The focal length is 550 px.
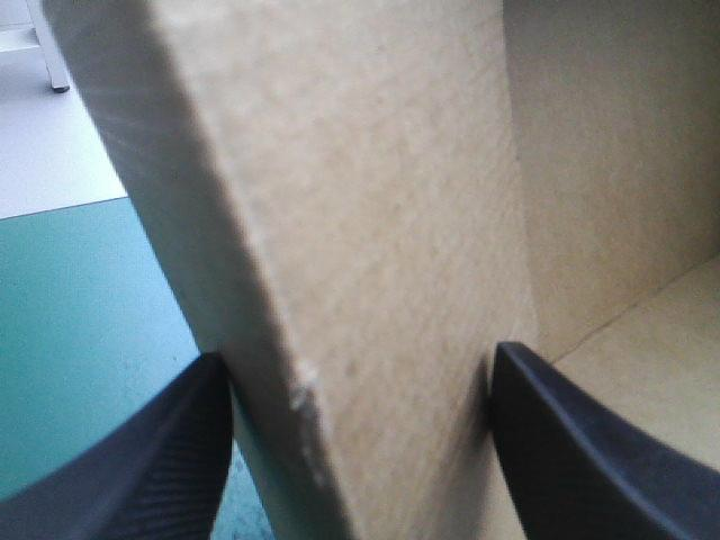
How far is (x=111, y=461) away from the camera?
0.251ft

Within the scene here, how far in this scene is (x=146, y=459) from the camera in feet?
0.25

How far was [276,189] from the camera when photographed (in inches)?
2.74

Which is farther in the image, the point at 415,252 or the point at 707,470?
the point at 415,252

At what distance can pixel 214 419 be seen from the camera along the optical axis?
104 millimetres

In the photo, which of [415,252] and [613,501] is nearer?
[613,501]

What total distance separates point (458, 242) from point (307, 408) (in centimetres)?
5.3

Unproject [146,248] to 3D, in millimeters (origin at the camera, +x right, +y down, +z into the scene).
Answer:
(-195, 5, 522)

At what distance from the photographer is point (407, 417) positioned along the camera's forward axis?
0.317ft

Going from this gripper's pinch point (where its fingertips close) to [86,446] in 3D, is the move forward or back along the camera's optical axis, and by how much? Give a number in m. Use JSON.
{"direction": "forward", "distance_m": 0.287}

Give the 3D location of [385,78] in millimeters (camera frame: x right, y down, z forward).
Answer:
(5, -26, 90)

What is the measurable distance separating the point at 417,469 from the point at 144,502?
0.05 meters

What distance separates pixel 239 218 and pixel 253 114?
1.3cm

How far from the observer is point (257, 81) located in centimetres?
6.7

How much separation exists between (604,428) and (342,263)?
4.5cm

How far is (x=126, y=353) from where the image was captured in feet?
1.49

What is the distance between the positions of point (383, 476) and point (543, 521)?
28mm

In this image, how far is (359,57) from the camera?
0.08 m

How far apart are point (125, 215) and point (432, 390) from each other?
49.8cm

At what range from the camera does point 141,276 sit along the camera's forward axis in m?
0.50

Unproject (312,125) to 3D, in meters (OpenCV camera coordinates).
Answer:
(-0.006, -0.016, 0.075)

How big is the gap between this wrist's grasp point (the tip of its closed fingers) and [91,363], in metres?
0.39

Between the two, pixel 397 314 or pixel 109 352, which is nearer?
pixel 397 314

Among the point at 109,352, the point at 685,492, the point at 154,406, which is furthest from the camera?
the point at 109,352

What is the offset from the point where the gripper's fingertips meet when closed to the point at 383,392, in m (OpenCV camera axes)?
(0.003, -0.007, -0.030)

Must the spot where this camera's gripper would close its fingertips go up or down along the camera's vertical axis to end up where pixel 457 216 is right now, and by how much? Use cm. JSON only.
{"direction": "up", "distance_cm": 3.7}

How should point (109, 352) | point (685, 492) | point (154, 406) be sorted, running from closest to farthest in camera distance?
1. point (685, 492)
2. point (154, 406)
3. point (109, 352)
